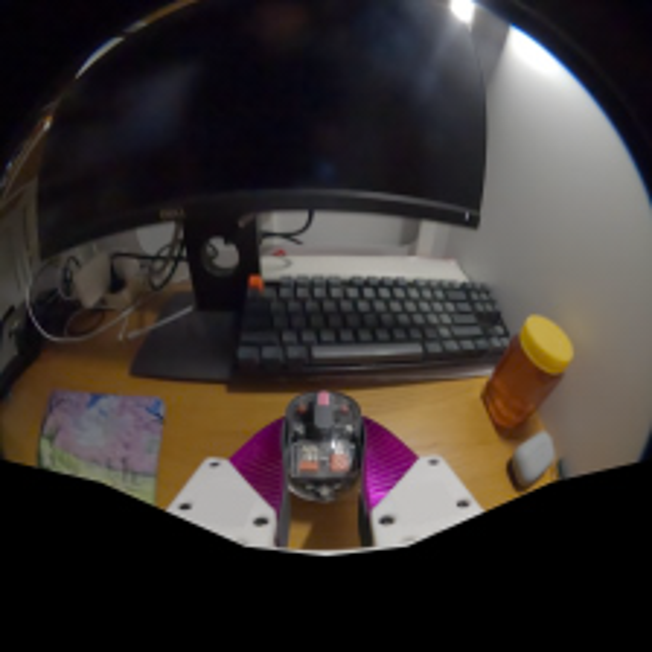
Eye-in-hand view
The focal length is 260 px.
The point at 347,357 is 4.7 cm above the table.
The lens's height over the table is 22.8 cm.
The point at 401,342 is 5.1 cm above the table.
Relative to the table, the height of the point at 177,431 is 0.0 cm.
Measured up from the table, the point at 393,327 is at 5.4 cm.
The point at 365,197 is 19.2 cm above the table.
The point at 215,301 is 3.0 cm above the table.
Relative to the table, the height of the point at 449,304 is 6.2 cm.
